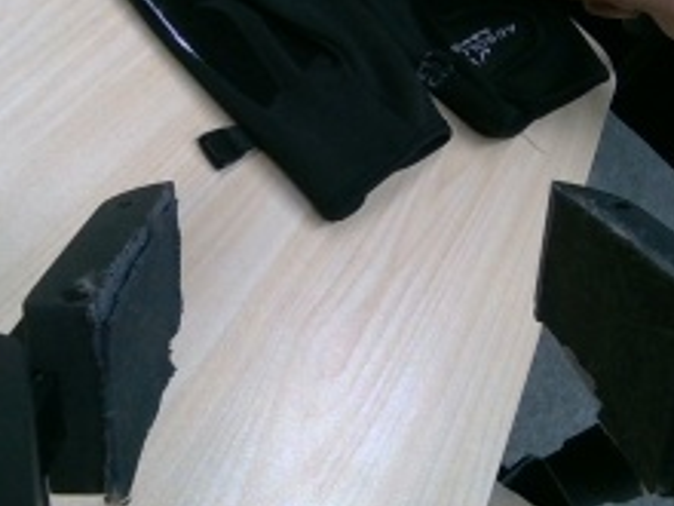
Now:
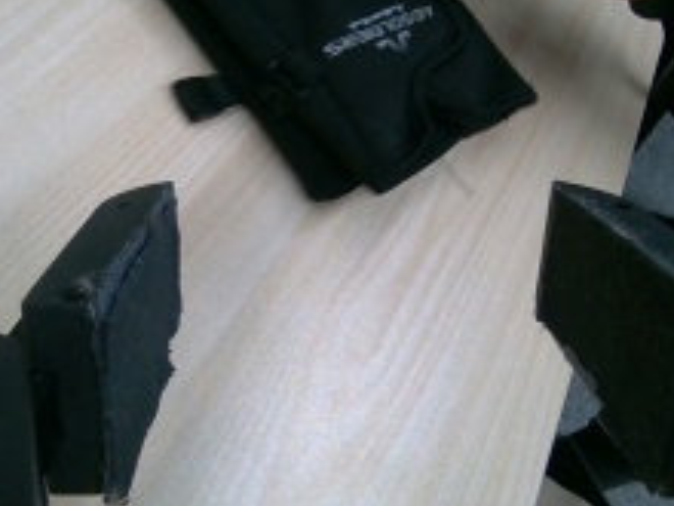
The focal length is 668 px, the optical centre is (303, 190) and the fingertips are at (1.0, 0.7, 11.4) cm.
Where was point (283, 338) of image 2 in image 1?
[262, 356]
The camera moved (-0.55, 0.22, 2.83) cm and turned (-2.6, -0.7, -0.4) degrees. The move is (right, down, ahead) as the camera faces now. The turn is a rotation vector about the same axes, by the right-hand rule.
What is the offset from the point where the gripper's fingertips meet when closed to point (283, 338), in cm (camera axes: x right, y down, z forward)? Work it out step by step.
Same point in image 1: (262, 356)
Lens distortion: small, but the shift is too small to rely on once the turn is undone
Depth by eye: about 17.9 cm
Right of the camera = (x - centre x) * depth / focal length = (283 - 303) * 17.9 / 668 = -0.5 cm
Down from the camera = (y - centre y) * depth / focal length = (338 - 190) * 17.9 / 668 = 4.0 cm
From the fingertips = (right, down, depth) - fingertips = (-0.5, 4.0, 17.9) - (1.0, 0.7, 11.4) = (-1.5, 3.3, 6.5) cm
Between the fingers? no
